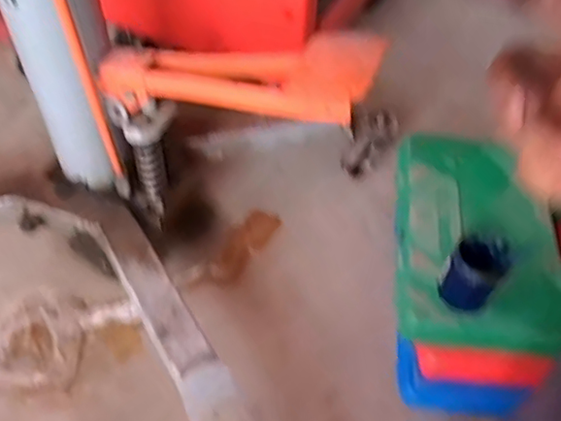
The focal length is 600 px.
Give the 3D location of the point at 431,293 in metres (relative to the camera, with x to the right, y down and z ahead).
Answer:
(0.167, 0.092, 0.662)

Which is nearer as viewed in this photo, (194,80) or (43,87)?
(194,80)

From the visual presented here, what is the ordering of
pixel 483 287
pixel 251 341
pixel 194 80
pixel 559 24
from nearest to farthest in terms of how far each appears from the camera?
pixel 559 24, pixel 483 287, pixel 194 80, pixel 251 341

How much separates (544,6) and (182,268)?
2.364 ft

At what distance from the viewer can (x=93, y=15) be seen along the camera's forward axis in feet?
2.19

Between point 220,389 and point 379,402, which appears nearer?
point 220,389

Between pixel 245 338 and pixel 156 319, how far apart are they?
187mm

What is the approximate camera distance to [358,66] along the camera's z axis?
22.57 inches

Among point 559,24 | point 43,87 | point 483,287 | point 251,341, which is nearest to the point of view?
point 559,24

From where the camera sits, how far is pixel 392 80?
134.0 cm

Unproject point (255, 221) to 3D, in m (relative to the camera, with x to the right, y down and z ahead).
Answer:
(-0.040, 0.018, 0.958)

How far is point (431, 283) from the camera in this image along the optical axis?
0.67 metres

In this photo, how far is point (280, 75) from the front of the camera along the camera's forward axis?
614 millimetres

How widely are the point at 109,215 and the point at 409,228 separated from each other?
389 millimetres

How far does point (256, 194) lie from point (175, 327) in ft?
1.06

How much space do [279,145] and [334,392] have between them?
393 millimetres

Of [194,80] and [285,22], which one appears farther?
[285,22]

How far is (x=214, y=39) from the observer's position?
0.88 meters

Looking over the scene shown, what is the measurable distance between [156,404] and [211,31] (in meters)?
0.53

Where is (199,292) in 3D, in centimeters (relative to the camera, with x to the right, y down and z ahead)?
(-12.0, 12.1, 88.3)

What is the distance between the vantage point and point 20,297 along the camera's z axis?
0.86m

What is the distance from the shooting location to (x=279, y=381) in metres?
0.82

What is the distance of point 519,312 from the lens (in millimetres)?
655
